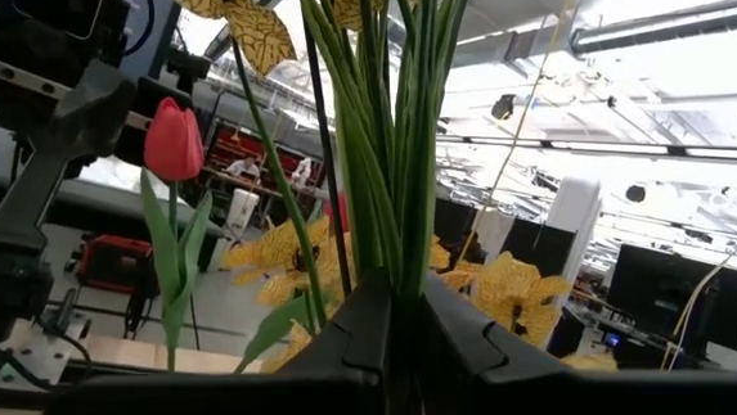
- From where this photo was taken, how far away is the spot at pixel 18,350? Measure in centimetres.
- Roughly 43.1 centimetres
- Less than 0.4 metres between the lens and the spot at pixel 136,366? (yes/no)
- No
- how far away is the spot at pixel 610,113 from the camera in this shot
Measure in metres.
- Roughly 4.212 metres
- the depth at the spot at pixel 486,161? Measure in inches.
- Roughly 208.2 inches
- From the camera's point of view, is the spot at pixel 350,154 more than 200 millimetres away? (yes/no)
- No
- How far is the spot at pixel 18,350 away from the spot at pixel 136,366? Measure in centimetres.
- Roughly 13.5 centimetres
